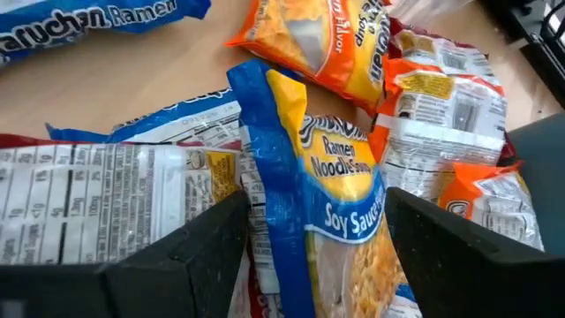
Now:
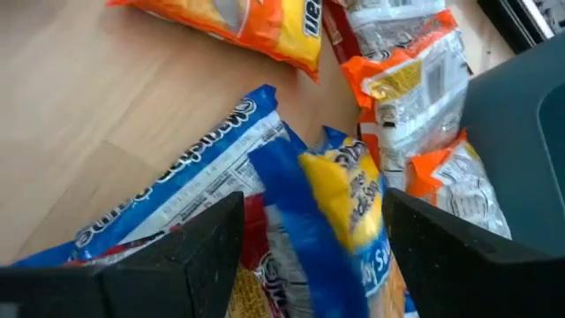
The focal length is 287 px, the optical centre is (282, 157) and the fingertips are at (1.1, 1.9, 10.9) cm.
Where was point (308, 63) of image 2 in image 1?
[369, 103]
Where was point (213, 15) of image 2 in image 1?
[300, 58]
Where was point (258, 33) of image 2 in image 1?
[332, 75]
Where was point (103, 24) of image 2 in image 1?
[217, 58]
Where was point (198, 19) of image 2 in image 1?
[288, 60]
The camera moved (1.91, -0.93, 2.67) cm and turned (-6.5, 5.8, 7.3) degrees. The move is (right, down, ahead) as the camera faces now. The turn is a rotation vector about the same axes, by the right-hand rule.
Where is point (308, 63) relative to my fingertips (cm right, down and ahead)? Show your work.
Same point in image 1: (369, 103)
Lens distortion: small
Corrected for the turn = (369, 103) rotated by (6.5, -5.8, -7.3) degrees = (331, 61)
Shift in x = 331 − 308 = 23 px
Pixels from centre = 331 − 282 = 49 px
Depth = (focal length × move right − pixels from centre × move ahead) / shift = (287 × 1.91 − 49 × 2.67) / 23 = (548.17 − 130.83) / 23 = 417.34 / 23 = 18.1 cm
Right of the camera = (x − centre x) × depth / focal length = (308 − 282) × 18.1 / 287 = 1.6 cm
Down from the camera = (y − centre y) × depth / focal length = (63 − 157) × 18.1 / 287 = -5.9 cm
Offset = (right, down, depth) − fingertips = (1.6, -5.9, 18.1) − (1.1, 1.9, 10.9) = (0.5, -7.8, 7.2) cm
Between the fingers? no
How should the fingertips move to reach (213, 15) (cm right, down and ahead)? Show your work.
Same point in image 1: (300, 58)
Lens distortion: small
Corrected for the turn = (300, 58) rotated by (6.5, -5.8, -7.3) degrees = (256, 20)
Shift in x = 256 − 213 = 43 px
Pixels from centre = 256 − 282 = -26 px
Depth = (focal length × move right − pixels from centre × move ahead) / shift = (287 × 1.91 − (-26) × 2.67) / 43 = (548.17 − (-69.42)) / 43 = 617.59 / 43 = 14.4 cm
Right of the camera = (x − centre x) × depth / focal length = (213 − 282) × 14.4 / 287 = -3.5 cm
Down from the camera = (y − centre y) × depth / focal length = (15 − 157) × 14.4 / 287 = -7.1 cm
Offset = (right, down, depth) − fingertips = (-3.5, -7.1, 14.4) − (1.1, 1.9, 10.9) = (-4.6, -9.0, 3.5) cm
Between the fingers? no
